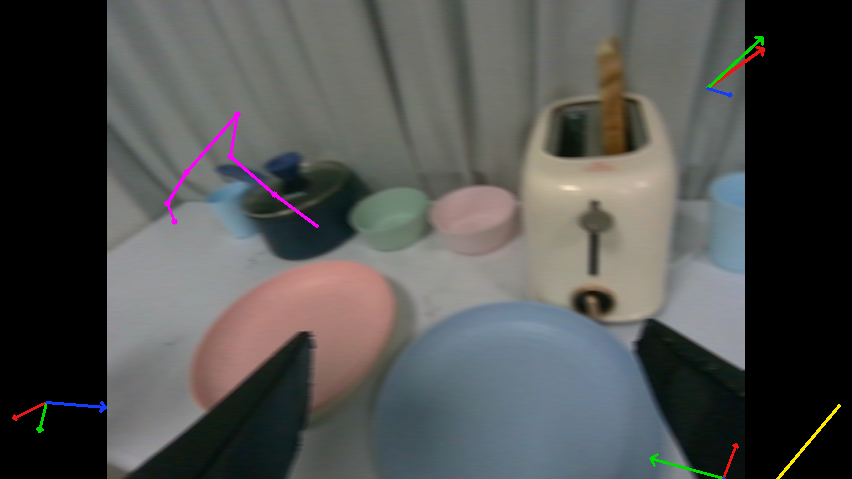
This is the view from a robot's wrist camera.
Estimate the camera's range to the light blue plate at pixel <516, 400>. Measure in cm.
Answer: 33.9 cm.
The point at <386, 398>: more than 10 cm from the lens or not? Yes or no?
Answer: Yes.
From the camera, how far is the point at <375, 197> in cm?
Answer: 62.4 cm.
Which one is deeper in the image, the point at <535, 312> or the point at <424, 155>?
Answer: The point at <424, 155>.
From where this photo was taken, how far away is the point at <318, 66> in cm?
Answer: 53.7 cm.
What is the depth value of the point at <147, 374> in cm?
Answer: 49.6 cm.
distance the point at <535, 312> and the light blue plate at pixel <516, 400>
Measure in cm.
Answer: 9.2 cm.
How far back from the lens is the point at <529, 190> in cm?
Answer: 34.2 cm.
